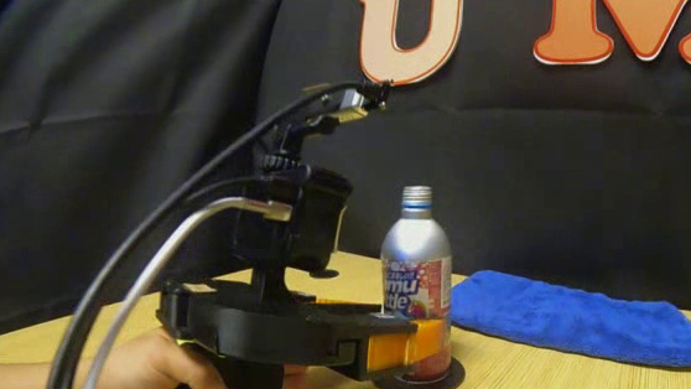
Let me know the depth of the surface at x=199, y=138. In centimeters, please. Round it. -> Its depth is about 91 centimeters.
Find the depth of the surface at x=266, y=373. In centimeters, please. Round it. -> I'd estimate 21 centimeters.
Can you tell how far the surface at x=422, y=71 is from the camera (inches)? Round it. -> About 26 inches from the camera.
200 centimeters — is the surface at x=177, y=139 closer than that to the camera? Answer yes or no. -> Yes.
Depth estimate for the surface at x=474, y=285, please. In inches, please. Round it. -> 21 inches from the camera.
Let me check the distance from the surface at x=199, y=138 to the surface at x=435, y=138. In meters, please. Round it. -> Approximately 0.57 meters.
